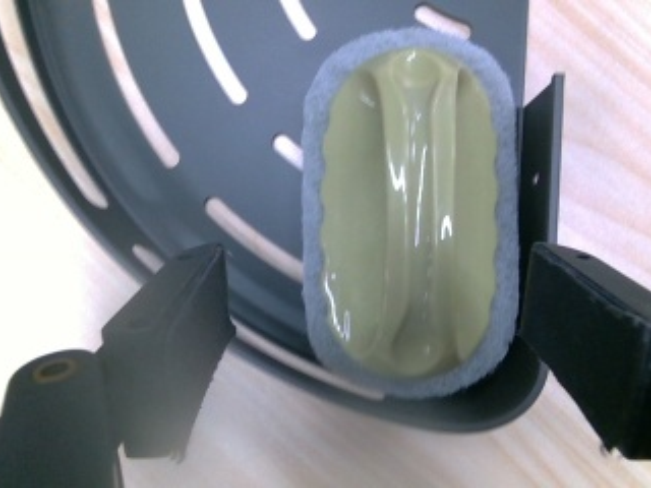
| pixel <629, 297> distance from lens (inches) | 3 |
| distant one of pixel <285, 373>, pixel <411, 82> | pixel <285, 373> |
| pixel <548, 332> depth (inches) | 4 |
| camera range to pixel <422, 269> (inches) | 6 |
| pixel <379, 181> distance to camera (inches) | 6 |
| pixel <379, 299> range from camera (inches) | 6 |
| 3D dist pixel <629, 297> to pixel <379, 181> (inches) | 3 |
| pixel <548, 332> / pixel <422, 269> distance (inches) | 2 |
